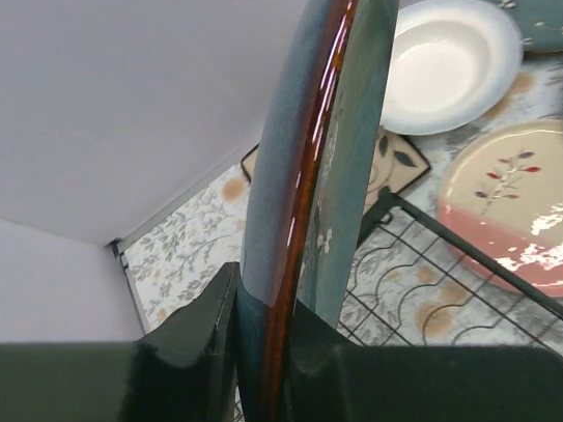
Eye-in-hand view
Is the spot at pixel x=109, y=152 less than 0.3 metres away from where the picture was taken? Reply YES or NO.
NO
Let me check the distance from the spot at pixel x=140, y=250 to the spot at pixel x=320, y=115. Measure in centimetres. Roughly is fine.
about 68 centimetres
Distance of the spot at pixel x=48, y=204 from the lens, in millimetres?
about 606 millimetres
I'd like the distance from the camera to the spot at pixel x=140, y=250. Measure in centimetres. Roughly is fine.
about 71 centimetres
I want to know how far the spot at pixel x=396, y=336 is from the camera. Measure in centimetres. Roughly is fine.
about 50 centimetres
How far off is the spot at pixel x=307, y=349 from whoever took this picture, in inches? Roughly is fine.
about 3 inches
